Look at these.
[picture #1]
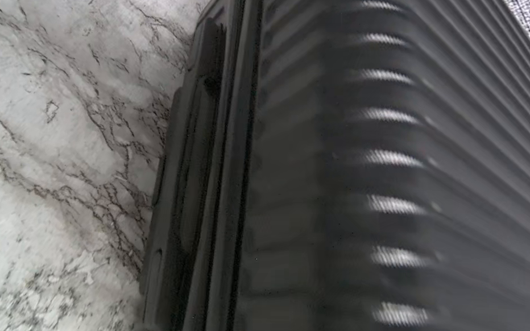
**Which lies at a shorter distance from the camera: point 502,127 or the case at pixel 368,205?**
case at pixel 368,205

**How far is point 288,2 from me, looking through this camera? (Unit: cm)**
19.1

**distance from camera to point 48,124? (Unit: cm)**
26.6

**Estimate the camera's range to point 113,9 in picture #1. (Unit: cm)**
32.8

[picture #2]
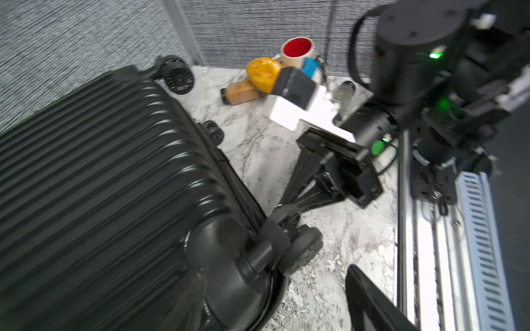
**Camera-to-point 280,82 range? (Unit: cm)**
16.3

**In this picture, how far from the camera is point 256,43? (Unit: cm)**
59.9

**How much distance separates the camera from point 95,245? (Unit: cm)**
15.4

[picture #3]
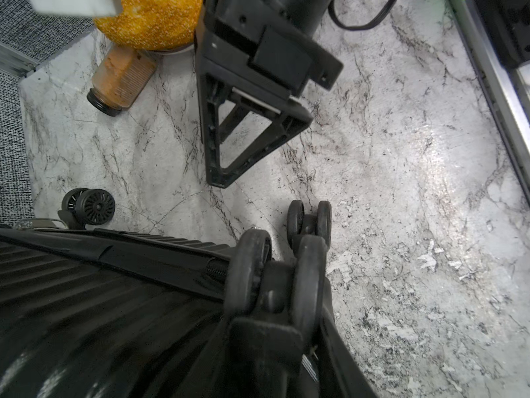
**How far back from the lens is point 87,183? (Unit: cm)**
35.4

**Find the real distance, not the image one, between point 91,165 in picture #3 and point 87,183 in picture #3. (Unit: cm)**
2.6

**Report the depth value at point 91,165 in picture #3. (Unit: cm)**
35.6

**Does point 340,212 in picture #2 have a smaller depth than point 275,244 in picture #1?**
Nope

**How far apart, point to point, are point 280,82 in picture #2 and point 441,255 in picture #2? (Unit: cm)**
36.3

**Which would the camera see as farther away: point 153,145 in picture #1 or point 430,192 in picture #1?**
point 153,145 in picture #1

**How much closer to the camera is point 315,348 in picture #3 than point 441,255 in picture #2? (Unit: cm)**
22.7

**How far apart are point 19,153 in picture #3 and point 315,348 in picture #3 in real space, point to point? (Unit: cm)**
59.3

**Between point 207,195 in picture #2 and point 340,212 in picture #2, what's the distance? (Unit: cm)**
27.0

